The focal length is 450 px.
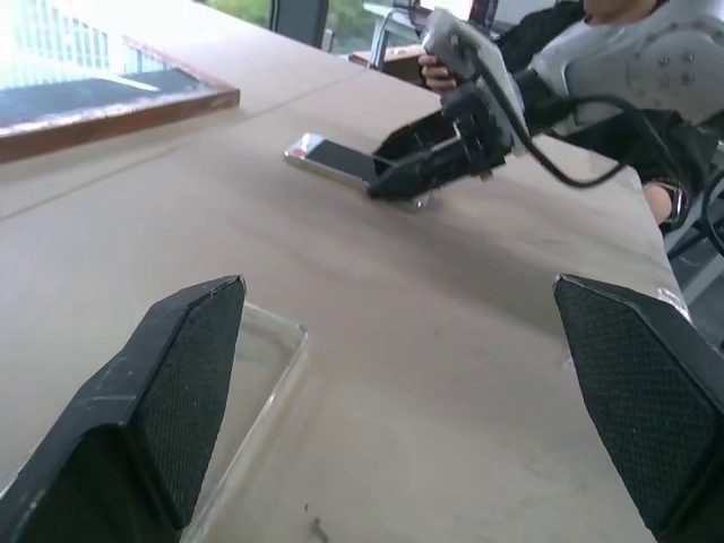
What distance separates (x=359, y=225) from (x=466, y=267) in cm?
7.4

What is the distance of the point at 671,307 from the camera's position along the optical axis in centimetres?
7.2

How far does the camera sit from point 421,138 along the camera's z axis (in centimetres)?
35.0

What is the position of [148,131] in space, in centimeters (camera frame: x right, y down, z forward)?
(-15.7, -10.4, 32.5)

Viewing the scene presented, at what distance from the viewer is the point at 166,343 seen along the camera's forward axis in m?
0.066

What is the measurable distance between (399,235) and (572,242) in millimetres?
152

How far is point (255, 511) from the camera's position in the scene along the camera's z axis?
14.0 centimetres

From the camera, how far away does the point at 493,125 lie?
28.4 centimetres

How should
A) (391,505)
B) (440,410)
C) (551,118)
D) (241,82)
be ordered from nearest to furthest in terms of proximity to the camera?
(391,505) → (440,410) → (551,118) → (241,82)

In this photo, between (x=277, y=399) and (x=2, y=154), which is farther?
(x=2, y=154)

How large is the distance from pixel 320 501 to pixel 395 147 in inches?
11.09

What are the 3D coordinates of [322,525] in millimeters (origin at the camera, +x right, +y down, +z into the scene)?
(-13, 81, 142)

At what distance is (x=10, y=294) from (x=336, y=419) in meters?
0.142

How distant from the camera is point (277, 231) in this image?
26.3cm

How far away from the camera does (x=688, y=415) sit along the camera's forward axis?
0.061 m

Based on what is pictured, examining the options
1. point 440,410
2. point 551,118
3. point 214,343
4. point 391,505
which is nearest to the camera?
point 214,343

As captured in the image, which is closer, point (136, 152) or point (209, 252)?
point (209, 252)

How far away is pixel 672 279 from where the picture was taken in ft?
1.138

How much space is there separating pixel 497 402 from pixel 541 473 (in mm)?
34

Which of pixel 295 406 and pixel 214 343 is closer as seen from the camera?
pixel 214 343

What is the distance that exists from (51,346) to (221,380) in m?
0.119

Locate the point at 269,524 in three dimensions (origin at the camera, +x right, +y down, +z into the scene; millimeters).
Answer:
(-29, 79, 139)

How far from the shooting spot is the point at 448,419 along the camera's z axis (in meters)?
0.187
